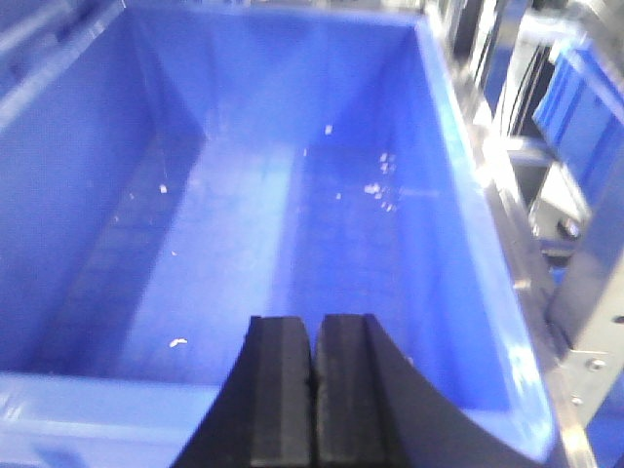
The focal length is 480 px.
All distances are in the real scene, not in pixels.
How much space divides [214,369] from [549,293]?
321 millimetres

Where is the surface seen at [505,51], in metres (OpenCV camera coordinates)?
(0.346, -0.306, 0.879)

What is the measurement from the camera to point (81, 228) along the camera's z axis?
1.529 ft

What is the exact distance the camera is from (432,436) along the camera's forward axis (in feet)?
0.24

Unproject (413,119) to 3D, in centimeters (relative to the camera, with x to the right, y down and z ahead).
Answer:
(10.0, -10.0, 48.3)

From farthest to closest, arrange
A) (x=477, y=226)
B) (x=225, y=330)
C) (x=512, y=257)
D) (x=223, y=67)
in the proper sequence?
(x=223, y=67) > (x=512, y=257) > (x=225, y=330) > (x=477, y=226)

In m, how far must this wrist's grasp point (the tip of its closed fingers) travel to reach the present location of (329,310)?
0.34

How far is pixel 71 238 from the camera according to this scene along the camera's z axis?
44.9 cm

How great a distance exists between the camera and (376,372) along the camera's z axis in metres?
0.09

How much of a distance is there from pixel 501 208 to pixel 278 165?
0.28 m

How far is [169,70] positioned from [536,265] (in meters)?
0.48

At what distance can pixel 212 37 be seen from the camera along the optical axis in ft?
1.85

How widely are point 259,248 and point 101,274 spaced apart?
15.6cm

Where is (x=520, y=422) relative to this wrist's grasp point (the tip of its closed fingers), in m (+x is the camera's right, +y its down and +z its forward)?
(0.087, 0.057, 0.086)

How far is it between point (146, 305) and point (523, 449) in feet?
1.15

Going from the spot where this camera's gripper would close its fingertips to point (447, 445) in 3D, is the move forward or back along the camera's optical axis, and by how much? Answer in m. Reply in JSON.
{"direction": "back", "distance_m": 0.049}

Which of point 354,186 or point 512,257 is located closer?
point 512,257

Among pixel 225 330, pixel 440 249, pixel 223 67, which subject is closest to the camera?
pixel 440 249

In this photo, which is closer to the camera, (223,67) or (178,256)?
(178,256)

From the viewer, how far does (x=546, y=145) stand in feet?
3.64

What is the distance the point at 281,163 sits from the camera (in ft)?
2.03

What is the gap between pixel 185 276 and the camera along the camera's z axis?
0.47 meters

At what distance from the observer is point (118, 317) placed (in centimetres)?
43.6

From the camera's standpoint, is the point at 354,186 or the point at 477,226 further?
the point at 354,186

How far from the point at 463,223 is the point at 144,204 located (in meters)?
0.38

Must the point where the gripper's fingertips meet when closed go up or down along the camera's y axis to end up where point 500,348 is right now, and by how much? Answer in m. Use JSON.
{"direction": "down", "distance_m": 0.033}

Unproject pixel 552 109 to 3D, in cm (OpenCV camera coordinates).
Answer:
(50.8, -23.5, 103.5)
